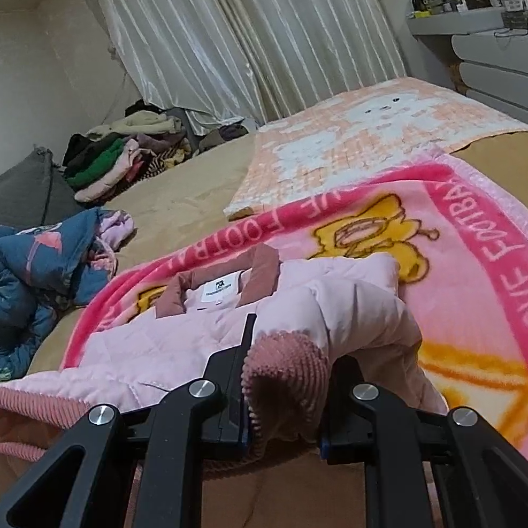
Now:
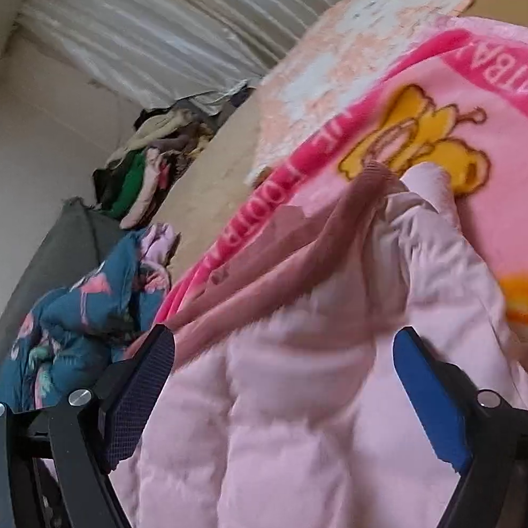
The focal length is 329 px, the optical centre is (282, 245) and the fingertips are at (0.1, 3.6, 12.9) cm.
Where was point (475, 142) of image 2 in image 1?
[425, 251]
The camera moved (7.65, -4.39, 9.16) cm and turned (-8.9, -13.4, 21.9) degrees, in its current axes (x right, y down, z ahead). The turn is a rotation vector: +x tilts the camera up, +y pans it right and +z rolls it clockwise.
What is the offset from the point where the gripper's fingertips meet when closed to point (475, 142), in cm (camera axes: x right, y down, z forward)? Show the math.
Match in image 1: (425, 251)
Lens distortion: too large to triangulate
Depth ≈ 26.3 cm
Right of the camera ≈ 18.4 cm
Down from the camera ≈ -9.9 cm
Offset = (right, down, depth) − fingertips = (18.4, -9.9, 26.3) − (0.1, 3.6, 12.9) = (18.3, -13.5, 13.4) cm
Would closing now pinch that exact spot? no
